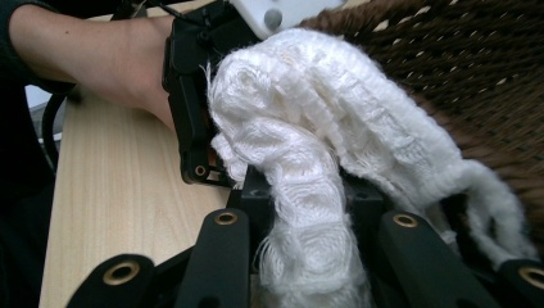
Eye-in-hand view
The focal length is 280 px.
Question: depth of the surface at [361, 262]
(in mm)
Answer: 73 millimetres

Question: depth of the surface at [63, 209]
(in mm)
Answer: 193 millimetres

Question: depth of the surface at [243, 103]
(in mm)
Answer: 85 millimetres

